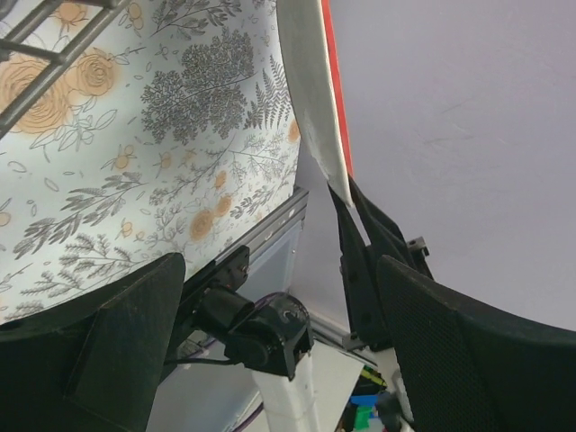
[request] Are the camera and the surface at x=160, y=81 separated by more than 50 centimetres?
[reply] no
[request] How far is it from the surface at x=407, y=305 over to the surface at x=100, y=168 (centimetres)? Digits only.
[reply] 23.7
[request] Distance, the surface at x=170, y=326 to the surface at x=120, y=210 (centimetres)? Digits only.
[reply] 18.7
